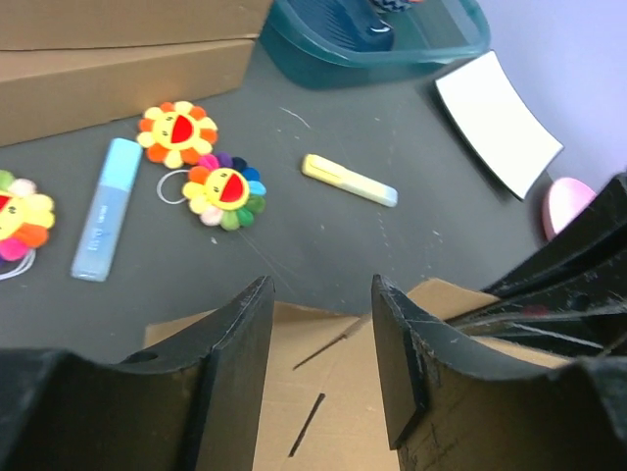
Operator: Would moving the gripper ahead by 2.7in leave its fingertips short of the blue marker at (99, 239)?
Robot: yes
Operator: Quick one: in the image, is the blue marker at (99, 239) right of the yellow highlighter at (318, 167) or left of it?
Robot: left
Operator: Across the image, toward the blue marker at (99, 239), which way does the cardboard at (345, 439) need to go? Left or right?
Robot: left
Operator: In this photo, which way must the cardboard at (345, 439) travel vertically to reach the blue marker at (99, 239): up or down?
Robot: up
